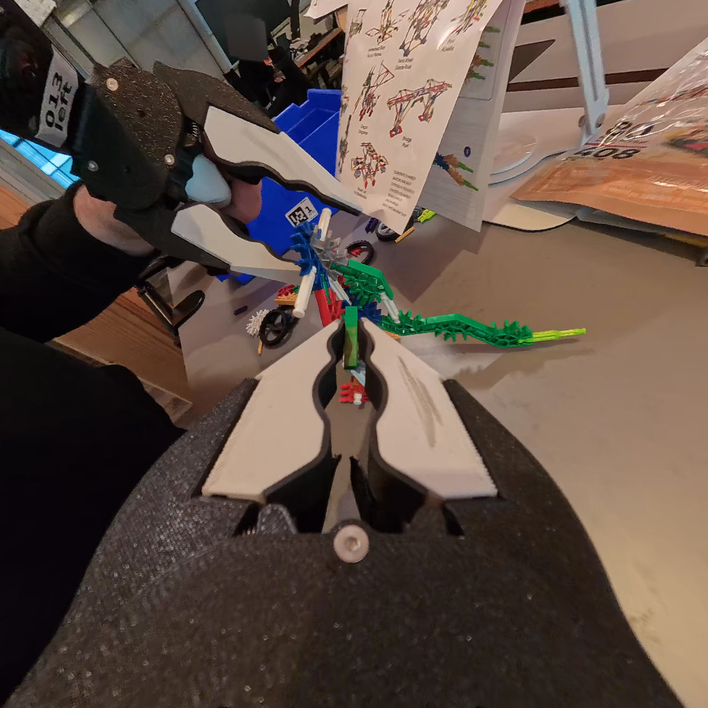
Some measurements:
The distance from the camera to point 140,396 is 328 millimeters.
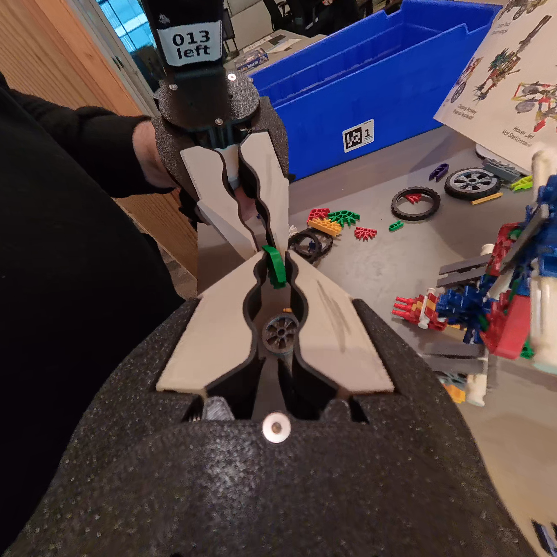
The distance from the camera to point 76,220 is 195 millimeters.
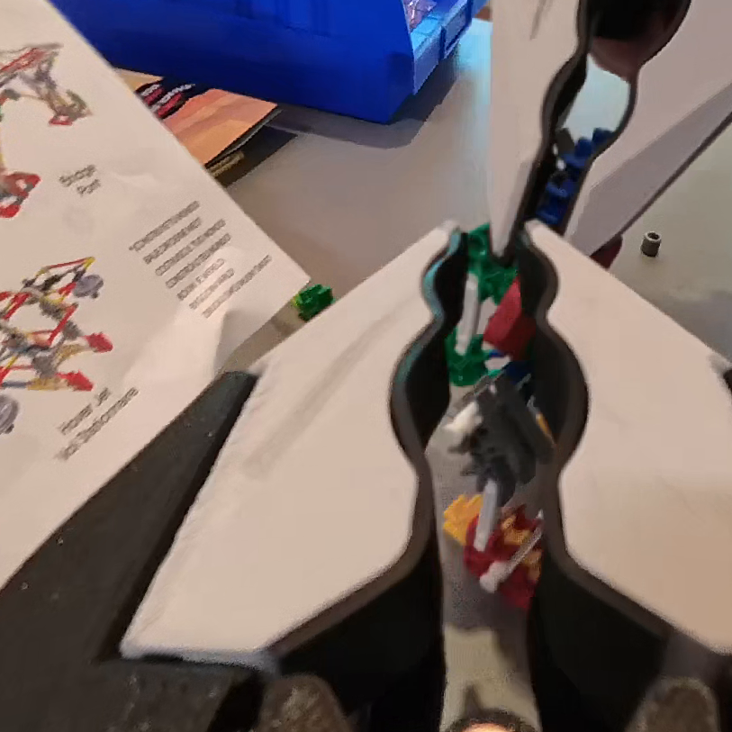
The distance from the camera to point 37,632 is 73 millimeters.
